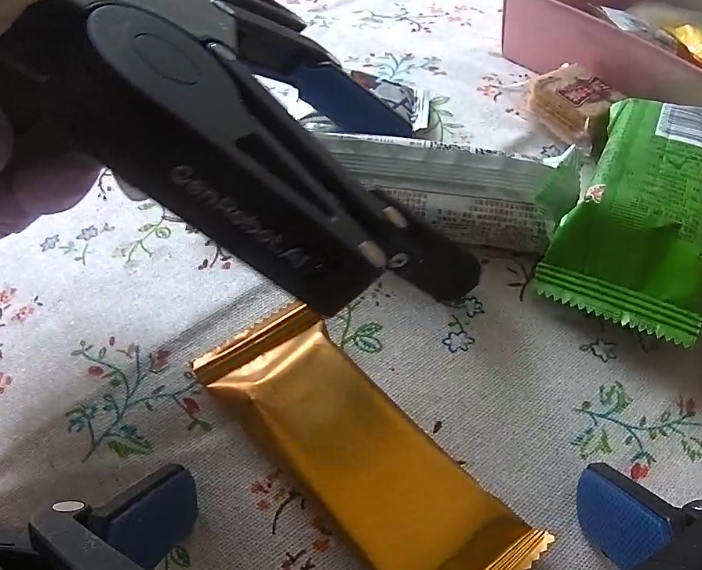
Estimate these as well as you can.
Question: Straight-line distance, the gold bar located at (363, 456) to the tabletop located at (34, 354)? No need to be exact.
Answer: 12 centimeters

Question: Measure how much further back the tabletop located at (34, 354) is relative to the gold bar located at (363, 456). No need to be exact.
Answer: 4 centimeters

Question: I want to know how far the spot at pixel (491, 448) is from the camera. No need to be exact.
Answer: 15 centimeters

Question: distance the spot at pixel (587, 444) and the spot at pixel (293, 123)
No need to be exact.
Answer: 12 centimeters

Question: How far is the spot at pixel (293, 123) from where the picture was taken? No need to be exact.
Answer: 13 centimeters

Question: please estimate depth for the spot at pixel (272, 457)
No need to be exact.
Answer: 15 centimeters

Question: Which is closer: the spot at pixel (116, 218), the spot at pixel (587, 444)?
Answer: the spot at pixel (587, 444)

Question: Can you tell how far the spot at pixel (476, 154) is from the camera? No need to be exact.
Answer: 19 centimeters

